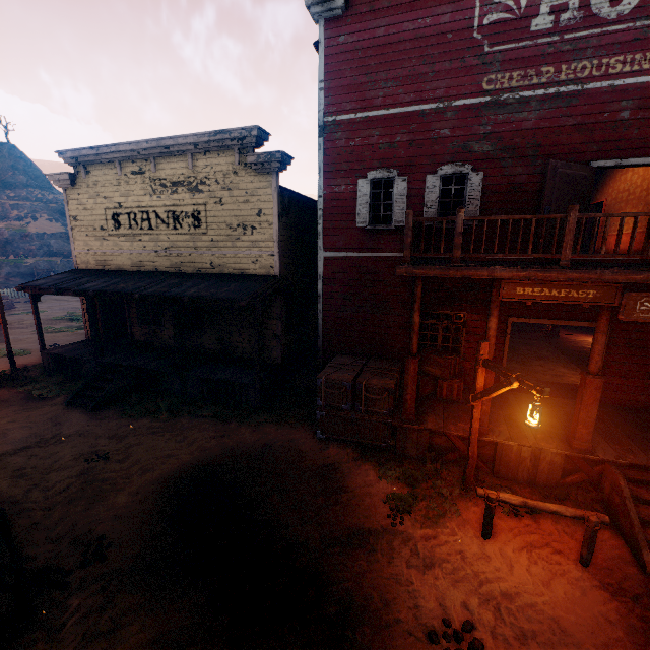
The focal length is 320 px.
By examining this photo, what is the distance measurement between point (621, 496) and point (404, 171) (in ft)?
29.6

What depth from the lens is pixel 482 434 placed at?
7.55m

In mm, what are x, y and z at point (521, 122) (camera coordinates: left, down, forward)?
(-5064, -5221, 8375)

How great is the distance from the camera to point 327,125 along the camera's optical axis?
32.6 ft

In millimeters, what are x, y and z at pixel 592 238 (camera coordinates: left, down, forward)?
(-4857, -1576, 5898)

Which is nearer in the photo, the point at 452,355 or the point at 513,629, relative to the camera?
the point at 513,629

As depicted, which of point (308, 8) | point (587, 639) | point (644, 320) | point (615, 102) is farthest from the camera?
point (308, 8)

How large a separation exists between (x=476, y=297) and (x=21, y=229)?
51.9 meters

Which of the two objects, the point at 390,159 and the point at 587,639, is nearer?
the point at 587,639

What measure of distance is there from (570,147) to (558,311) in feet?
13.7

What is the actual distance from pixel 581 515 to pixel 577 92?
9342 millimetres

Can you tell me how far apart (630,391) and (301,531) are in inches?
369

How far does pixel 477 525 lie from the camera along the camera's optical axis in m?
6.23

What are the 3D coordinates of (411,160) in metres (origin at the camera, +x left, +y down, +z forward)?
(-2.50, -4.73, 9.38)

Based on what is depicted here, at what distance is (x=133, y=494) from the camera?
7000 mm

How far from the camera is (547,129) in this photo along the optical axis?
27.0 feet

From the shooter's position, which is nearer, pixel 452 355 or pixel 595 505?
pixel 595 505

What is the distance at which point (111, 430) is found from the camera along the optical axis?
9.44m

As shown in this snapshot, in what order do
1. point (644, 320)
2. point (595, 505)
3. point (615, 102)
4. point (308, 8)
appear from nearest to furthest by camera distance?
point (644, 320), point (595, 505), point (615, 102), point (308, 8)

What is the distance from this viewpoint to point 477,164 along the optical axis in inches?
349

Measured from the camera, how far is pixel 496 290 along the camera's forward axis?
6914 millimetres

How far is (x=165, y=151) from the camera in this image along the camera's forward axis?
38.0ft

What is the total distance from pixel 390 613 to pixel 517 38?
12377mm
